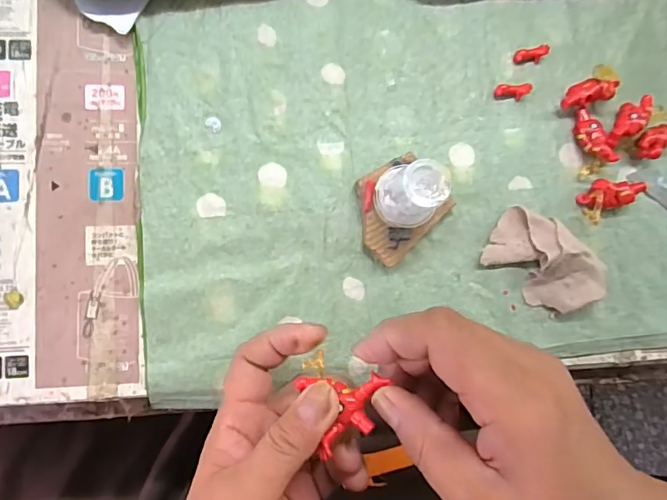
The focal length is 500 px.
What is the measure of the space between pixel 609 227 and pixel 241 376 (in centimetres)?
26.3

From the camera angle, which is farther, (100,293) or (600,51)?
(600,51)

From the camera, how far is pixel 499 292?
1.097 ft

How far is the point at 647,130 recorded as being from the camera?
1.164 feet

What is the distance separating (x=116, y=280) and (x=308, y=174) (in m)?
0.135

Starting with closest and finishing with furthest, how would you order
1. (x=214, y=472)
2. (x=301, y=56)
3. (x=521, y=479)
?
(x=521, y=479) → (x=214, y=472) → (x=301, y=56)

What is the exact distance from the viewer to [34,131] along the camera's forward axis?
0.293m

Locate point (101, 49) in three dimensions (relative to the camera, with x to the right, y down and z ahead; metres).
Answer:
(-0.145, -0.125, 0.307)

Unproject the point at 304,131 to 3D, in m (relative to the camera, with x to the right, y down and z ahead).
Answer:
(-0.019, -0.076, 0.322)

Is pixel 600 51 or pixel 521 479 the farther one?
pixel 600 51

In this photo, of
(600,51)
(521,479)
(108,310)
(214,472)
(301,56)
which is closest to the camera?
(521,479)

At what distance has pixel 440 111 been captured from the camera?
1.118 ft

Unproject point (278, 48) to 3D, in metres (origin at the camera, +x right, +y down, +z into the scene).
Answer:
(-0.036, -0.131, 0.325)

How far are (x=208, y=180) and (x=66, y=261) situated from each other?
0.317 feet

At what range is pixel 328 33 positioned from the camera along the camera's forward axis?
13.10 inches

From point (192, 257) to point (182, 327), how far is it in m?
0.043

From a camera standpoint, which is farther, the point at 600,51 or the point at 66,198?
the point at 600,51

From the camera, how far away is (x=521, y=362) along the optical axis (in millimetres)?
211

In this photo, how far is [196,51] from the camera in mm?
316

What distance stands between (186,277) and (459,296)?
17.3 cm

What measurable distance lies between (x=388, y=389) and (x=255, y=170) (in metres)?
0.158

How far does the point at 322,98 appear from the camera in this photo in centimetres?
32.6

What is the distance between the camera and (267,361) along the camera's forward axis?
0.274m
